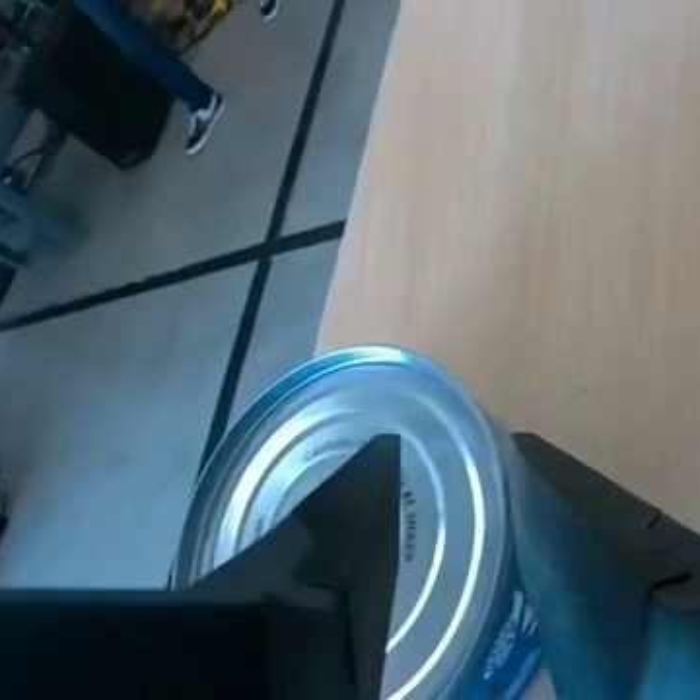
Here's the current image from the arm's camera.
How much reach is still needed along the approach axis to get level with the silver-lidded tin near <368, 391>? 27 mm.
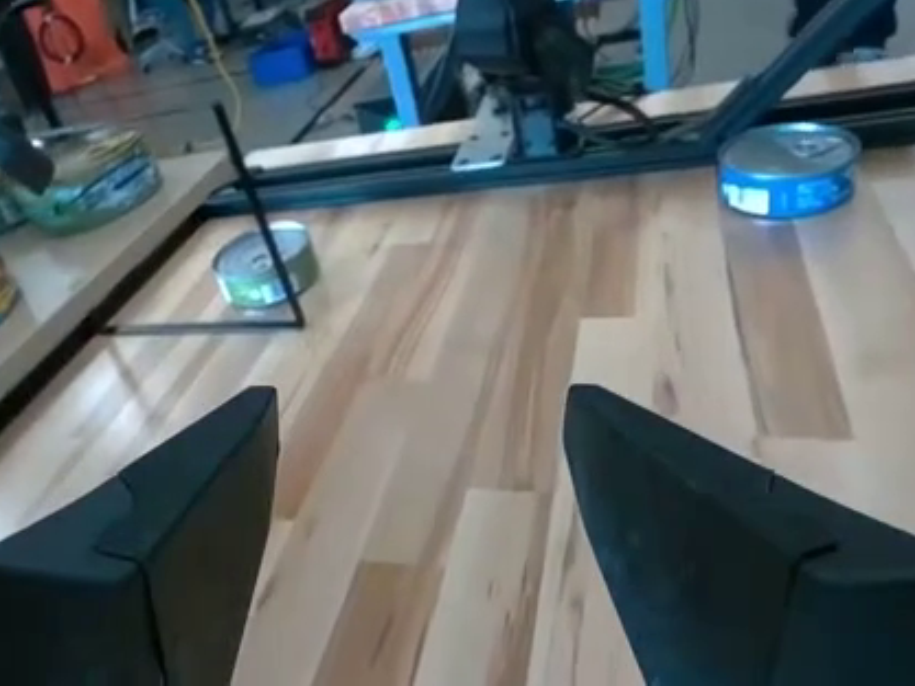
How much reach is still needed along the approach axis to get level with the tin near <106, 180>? 303 mm.
